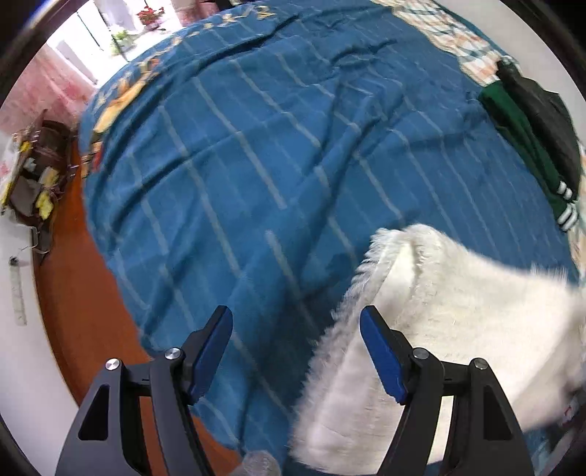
Camera distance of the white garment near (x=457, y=293)? Measure in mm.
Looks like 215 millimeters.
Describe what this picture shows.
A wide-angle view shows black gripper fingers over a cream garment on a blue patterned cover, with dark folded clothes at the upper right and a reddish-brown floor at the left.
What's the camera's distance to the point at (x=221, y=183)? Measure in mm.
Around 251 millimeters.
The blue bedspread near (x=256, y=154) is how far from the camera? Measure in mm.
It's about 260 millimeters away.
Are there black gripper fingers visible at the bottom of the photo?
Yes, black gripper fingers reach in from the bottom edge.
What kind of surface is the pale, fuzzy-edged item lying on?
It is lying on a blue cloth cover with a pattern of light lines.
What's the distance from my viewpoint to the point at (x=269, y=67)? Measure in mm.
The camera is 283 millimeters from the point at (x=269, y=67).
